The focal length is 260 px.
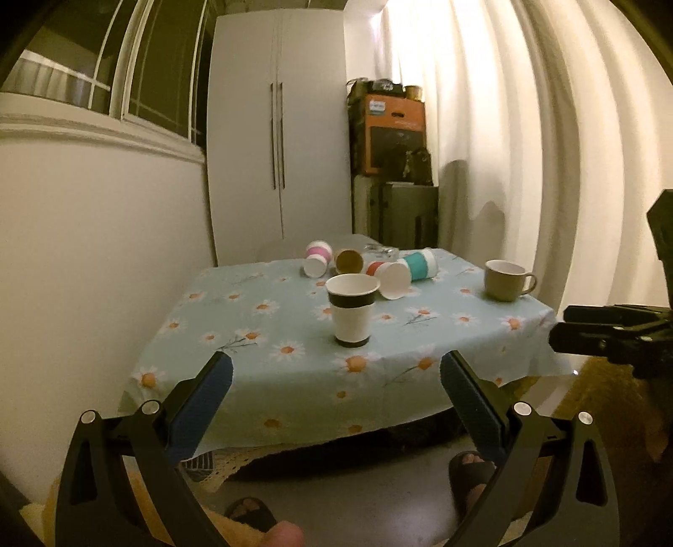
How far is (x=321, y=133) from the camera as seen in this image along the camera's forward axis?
5.168ft

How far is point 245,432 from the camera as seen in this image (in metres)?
0.328

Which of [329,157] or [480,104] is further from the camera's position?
[329,157]

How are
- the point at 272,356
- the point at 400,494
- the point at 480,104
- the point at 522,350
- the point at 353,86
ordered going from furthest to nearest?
the point at 353,86 → the point at 480,104 → the point at 400,494 → the point at 522,350 → the point at 272,356

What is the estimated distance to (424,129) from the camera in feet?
4.616

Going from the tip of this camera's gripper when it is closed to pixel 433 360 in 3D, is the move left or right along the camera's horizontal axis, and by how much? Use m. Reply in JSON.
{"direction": "right", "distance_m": 0.142}

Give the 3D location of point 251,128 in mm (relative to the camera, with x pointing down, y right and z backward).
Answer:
(-1033, -578, -1468)

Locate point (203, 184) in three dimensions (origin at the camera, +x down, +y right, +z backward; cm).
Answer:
(-67.0, -91.6, -152.6)

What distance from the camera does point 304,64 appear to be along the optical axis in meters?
1.352

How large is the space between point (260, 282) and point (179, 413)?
1.850 feet

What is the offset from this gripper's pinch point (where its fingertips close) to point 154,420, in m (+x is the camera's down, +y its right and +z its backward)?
(0.008, -0.057, 0.073)

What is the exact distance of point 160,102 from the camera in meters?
0.806

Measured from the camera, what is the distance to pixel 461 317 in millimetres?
425

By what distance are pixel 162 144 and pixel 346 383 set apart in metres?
1.200

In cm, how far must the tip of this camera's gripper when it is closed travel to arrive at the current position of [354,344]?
24.2

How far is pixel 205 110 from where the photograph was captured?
4.505 feet

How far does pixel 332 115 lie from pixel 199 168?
970mm

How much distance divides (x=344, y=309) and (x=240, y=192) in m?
1.581

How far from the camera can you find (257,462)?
0.528 m

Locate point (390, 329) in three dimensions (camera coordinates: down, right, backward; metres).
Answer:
(0.076, 0.085, -0.409)

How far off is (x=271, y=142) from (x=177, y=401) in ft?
5.918

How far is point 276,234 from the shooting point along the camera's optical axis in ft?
5.812

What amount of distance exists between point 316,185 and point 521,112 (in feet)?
4.441

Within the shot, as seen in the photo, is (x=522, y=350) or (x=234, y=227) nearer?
(x=522, y=350)

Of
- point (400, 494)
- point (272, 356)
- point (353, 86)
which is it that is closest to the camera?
point (272, 356)

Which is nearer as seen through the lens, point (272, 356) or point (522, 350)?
point (272, 356)

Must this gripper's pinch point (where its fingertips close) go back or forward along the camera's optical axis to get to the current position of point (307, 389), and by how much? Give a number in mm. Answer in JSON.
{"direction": "forward", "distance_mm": 193}
